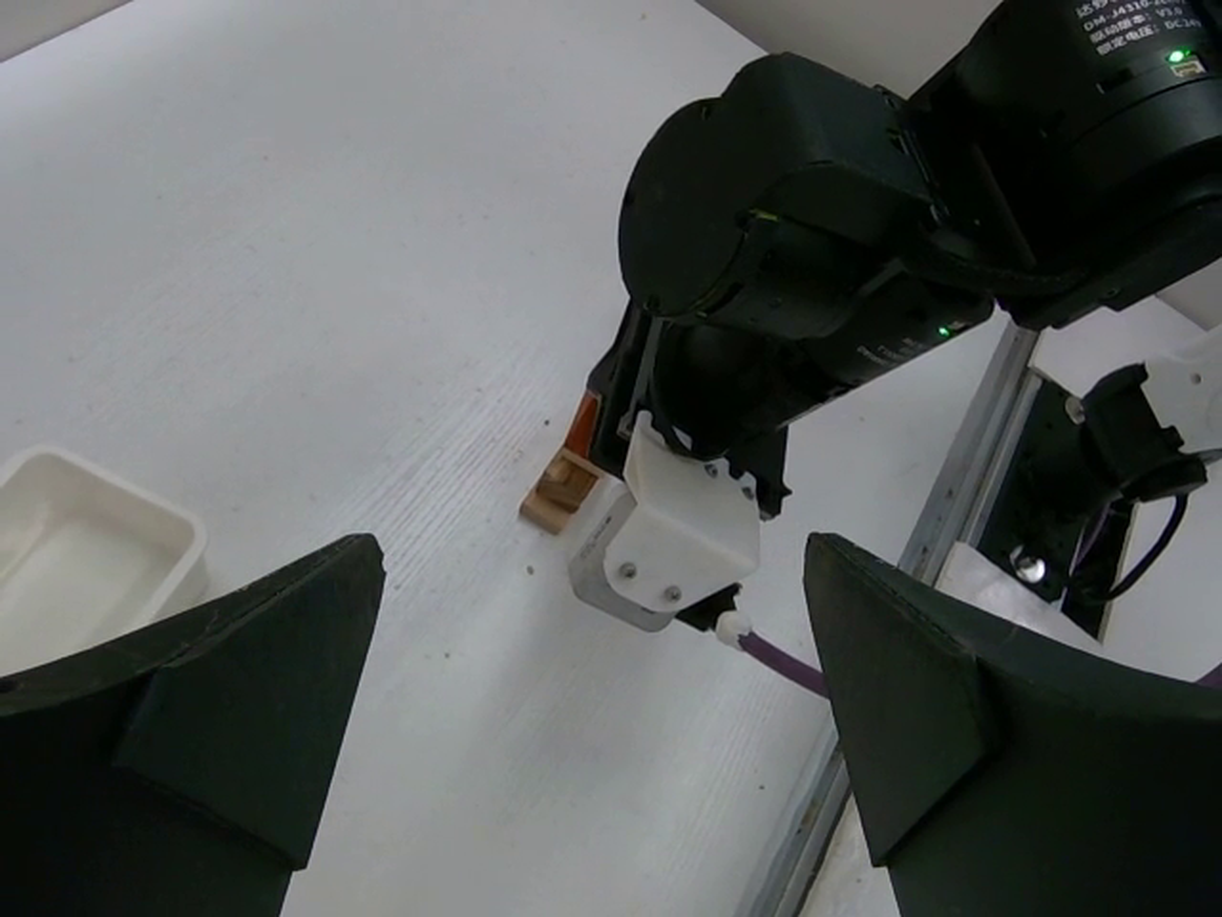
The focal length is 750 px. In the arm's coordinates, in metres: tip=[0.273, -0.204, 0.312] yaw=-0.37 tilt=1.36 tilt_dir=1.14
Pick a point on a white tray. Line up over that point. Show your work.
White tray: pixel (100, 558)
Going straight down, the gripper lands at: (468, 734)
Offset right in the picture: about -0.202 m
Offset up in the picture: about 0.082 m
Picture right, in the arm's axes = (cos(yaw), sin(yaw)) = (cos(-0.37), sin(-0.37)) = (0.932, -0.362)
Picture up, in the arm's axes = (-sin(yaw), cos(yaw)) = (0.362, 0.932)
Move = offset right * picture right + offset up * picture up = -0.202 * (0.932, -0.362) + 0.082 * (0.362, 0.932) = (-0.159, 0.150) m
Goal = tip + move = (0.273, -0.204) + (-0.159, 0.150) = (0.114, -0.054) m
Length of the move = sqrt((-0.159)^2 + 0.150^2) = 0.219 m
Lined up already (within 0.02 m)? 0.219 >= 0.02, so no
